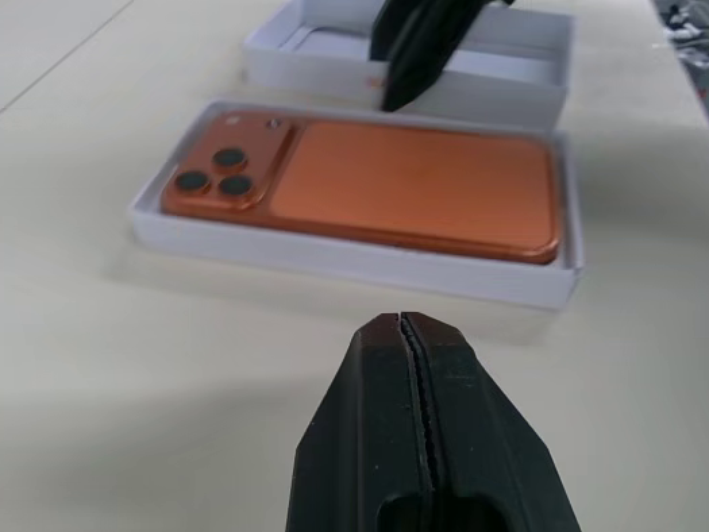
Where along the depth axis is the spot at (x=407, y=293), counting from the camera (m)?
0.209

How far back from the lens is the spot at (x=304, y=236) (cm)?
20.1

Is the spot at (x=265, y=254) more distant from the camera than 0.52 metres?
nope

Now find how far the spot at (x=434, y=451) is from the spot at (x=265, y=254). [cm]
16.1

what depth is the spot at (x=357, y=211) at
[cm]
20.1

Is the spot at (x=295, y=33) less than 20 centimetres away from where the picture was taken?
nope

